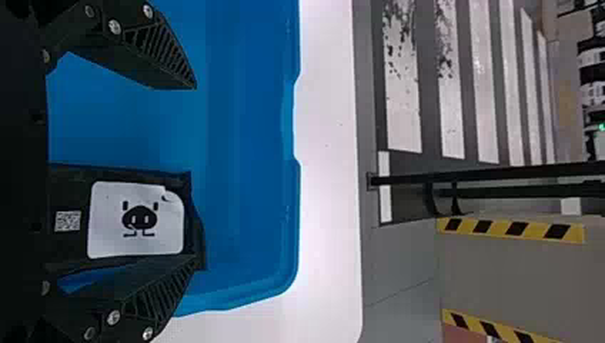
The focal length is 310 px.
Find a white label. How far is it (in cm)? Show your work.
Position in the image: (137, 210)
Opposite edges: (135, 183), (135, 255)
Size in the image = 255 − 183 = 72 px
Real size ≈ 5.5 cm
Distance = focal length × real size / size in the image = 310 × 5.5 / 72 = 23.7 cm
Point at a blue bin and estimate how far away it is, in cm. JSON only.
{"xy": [213, 132], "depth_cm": 31.8}
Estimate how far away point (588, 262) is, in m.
1.539
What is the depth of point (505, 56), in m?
3.588
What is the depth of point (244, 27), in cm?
32.7
